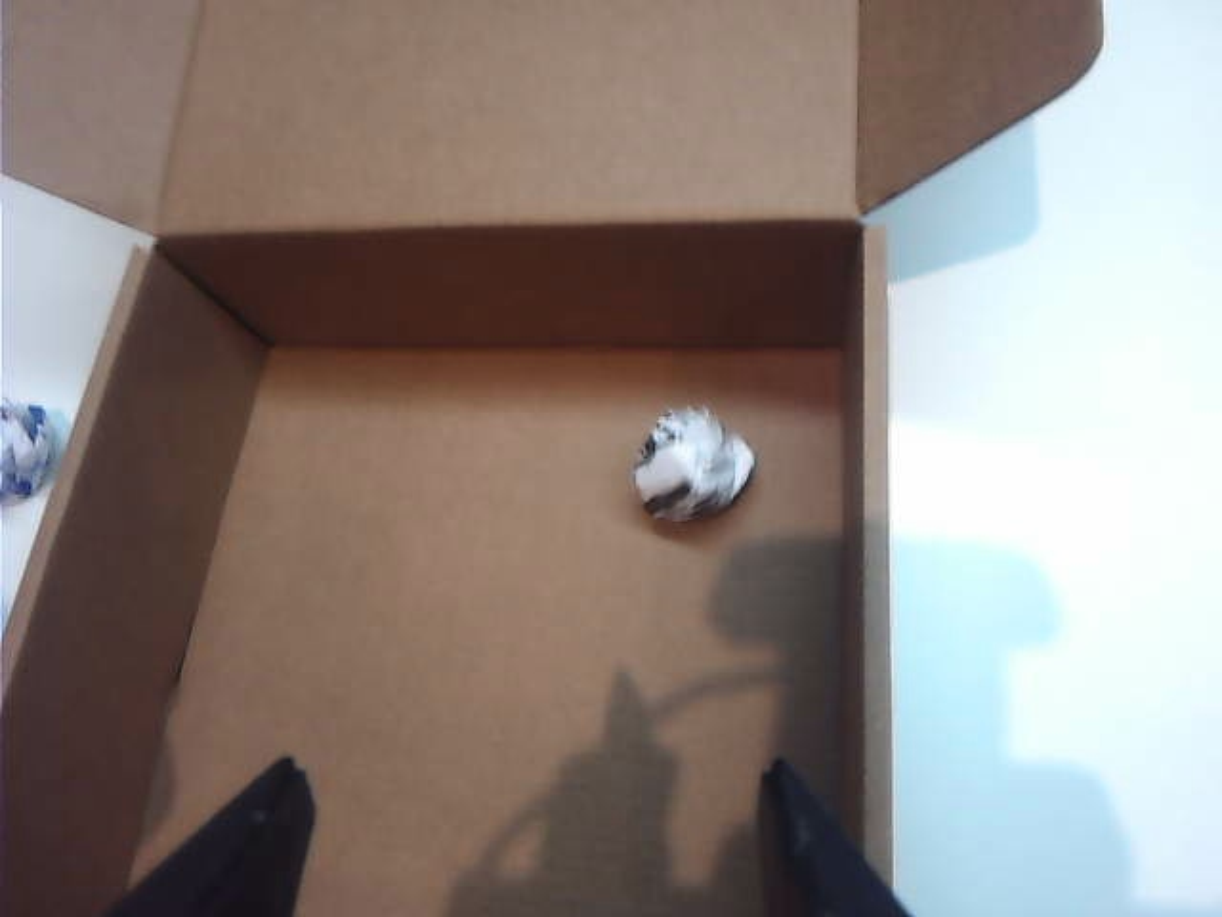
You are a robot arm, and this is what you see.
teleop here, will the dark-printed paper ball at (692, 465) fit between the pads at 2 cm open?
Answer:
No
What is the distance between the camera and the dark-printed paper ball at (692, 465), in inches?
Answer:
9.1
